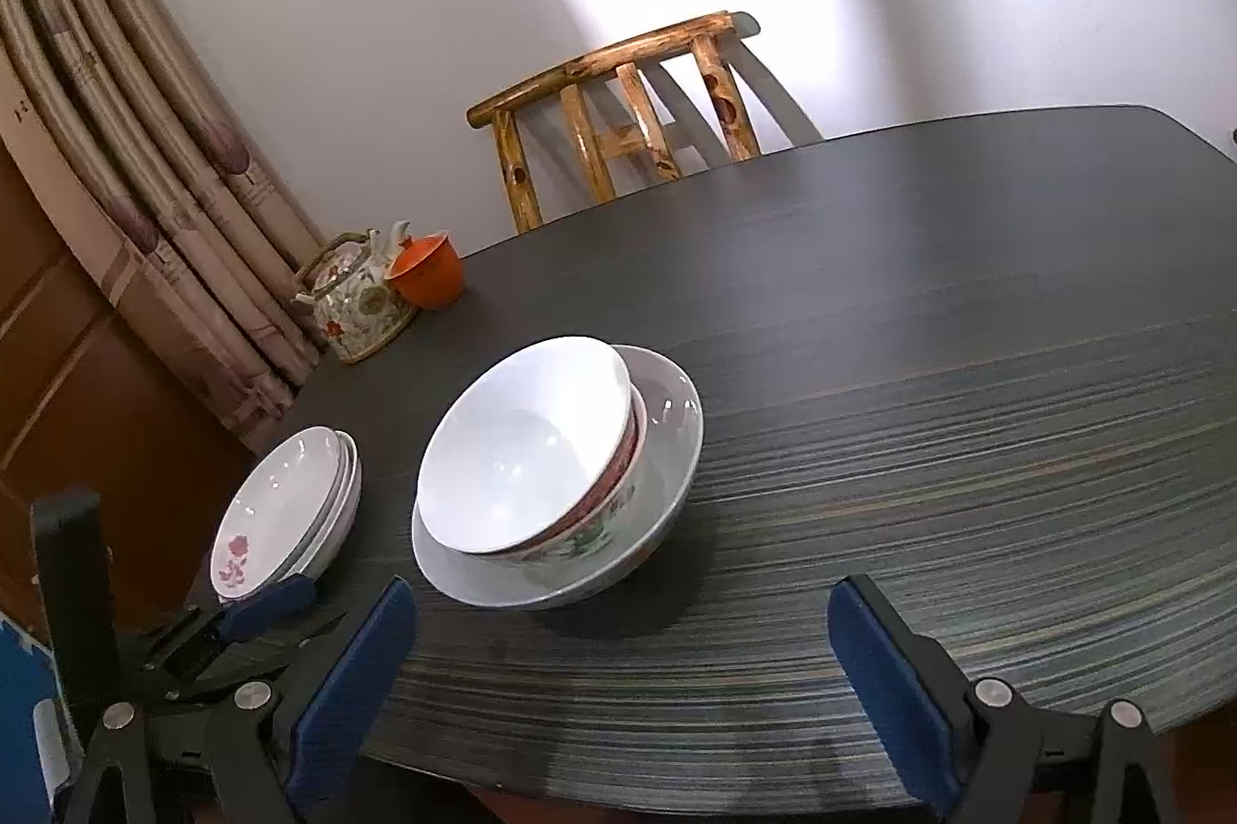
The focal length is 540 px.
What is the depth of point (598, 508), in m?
0.193
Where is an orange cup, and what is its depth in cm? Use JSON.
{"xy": [425, 273], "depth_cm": 53.7}
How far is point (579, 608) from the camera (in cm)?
24.9
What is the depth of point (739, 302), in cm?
35.9
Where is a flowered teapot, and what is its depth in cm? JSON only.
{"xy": [361, 313], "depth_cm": 55.6}
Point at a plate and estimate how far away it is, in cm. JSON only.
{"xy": [473, 579], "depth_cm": 20.7}
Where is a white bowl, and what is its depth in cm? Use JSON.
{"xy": [532, 432], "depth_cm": 24.9}
